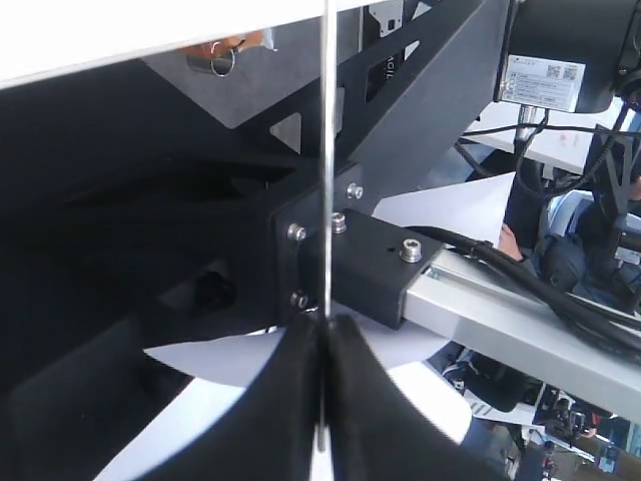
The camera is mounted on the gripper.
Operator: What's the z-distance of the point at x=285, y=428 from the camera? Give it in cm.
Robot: Approximately 7.0 cm.
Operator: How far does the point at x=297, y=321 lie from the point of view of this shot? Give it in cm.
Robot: Approximately 11.0 cm.
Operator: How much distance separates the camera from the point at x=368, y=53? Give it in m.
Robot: Its depth is about 0.428 m.
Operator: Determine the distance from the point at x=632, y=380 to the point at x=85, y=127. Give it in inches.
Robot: It comes to 16.2 in.
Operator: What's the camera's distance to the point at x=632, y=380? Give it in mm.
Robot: Around 173 mm.
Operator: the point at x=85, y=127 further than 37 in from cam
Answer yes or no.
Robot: no
